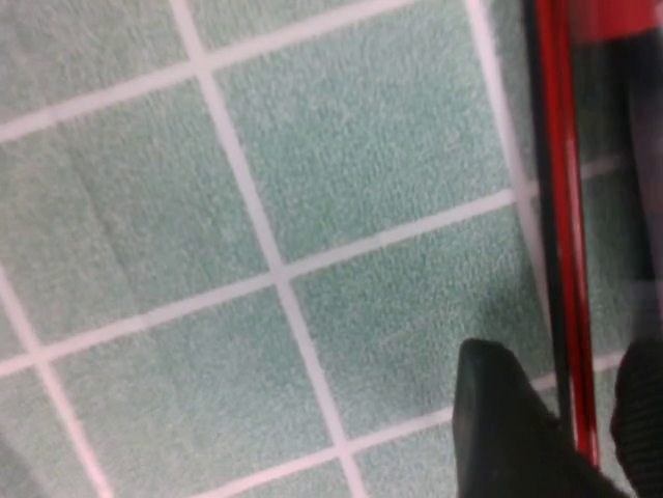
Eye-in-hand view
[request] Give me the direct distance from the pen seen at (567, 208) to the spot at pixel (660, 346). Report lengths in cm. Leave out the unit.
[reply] 2.8
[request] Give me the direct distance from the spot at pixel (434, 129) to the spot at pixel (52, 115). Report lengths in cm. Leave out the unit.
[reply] 6.3
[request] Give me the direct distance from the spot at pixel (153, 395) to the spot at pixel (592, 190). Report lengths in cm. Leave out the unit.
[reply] 8.8
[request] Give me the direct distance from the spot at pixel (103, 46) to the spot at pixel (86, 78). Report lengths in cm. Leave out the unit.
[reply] 0.6
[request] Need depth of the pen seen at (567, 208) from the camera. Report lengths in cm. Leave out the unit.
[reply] 11.2
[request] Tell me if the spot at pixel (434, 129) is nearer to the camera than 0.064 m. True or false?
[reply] false
